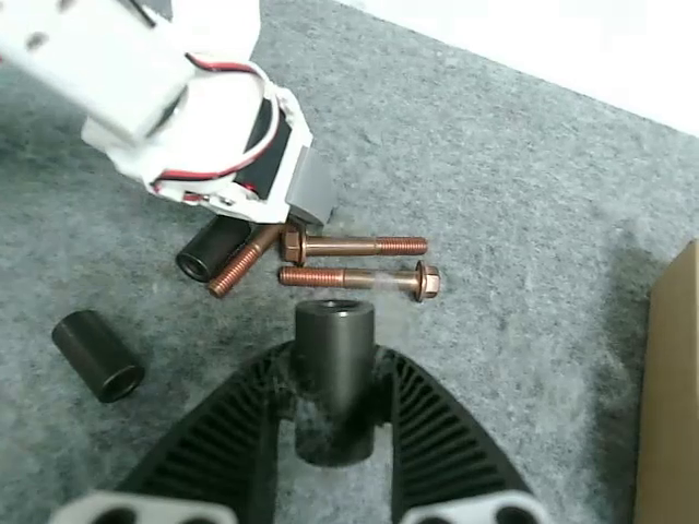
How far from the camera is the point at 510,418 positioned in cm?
21.0

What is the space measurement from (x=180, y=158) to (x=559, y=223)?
0.769ft

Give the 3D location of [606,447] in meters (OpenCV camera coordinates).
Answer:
(0.104, 0.079, 0.211)

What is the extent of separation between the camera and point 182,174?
146 mm

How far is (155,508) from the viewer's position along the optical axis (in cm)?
7.1

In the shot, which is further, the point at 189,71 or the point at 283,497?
the point at 283,497

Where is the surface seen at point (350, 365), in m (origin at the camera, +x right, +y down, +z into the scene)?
(-0.003, 0.023, 0.111)

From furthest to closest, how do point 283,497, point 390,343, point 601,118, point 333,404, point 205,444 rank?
point 601,118
point 390,343
point 283,497
point 333,404
point 205,444

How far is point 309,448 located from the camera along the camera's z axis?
11.1cm

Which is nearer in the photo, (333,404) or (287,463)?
(333,404)

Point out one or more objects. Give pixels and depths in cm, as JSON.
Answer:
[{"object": "black sleeve", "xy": [333, 329], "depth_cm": 11.0}, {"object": "bolts", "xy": [354, 280], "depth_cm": 23.4}]

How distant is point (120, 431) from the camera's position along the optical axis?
7.00 inches

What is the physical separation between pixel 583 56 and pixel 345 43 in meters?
0.19

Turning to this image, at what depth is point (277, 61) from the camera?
1.168 feet

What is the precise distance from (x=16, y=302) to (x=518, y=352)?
0.22 meters

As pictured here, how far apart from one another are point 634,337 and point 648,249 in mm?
77

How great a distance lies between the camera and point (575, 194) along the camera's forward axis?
32.5cm

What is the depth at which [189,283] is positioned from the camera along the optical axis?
0.22 m
